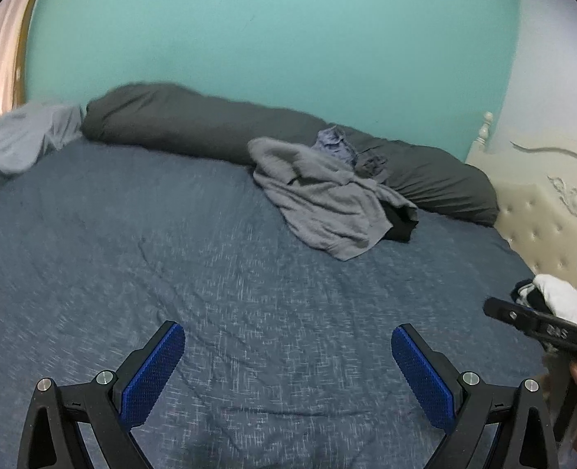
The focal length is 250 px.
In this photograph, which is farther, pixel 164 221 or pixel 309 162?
pixel 309 162

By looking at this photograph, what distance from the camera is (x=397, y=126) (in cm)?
107.0

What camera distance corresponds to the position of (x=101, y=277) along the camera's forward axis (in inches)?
12.85

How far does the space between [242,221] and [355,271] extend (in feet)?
0.893

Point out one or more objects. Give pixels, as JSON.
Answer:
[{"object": "cream headboard", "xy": [541, 222]}]

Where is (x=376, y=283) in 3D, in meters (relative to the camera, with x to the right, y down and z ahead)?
(0.189, 0.104, 0.516)

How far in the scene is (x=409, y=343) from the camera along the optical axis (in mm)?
88

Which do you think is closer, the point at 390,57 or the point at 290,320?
the point at 290,320

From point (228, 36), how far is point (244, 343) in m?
1.082

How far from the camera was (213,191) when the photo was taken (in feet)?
2.106

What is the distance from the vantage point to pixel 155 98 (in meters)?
0.735

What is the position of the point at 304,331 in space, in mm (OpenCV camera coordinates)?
(24, 148, 370)

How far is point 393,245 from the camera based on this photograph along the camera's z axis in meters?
0.670

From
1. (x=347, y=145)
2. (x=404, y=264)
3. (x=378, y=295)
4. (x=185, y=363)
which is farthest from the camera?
(x=347, y=145)

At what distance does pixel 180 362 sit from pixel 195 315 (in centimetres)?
7.9

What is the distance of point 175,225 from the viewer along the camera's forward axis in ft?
1.615

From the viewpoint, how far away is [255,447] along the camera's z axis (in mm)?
210

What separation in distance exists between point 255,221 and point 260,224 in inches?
0.52
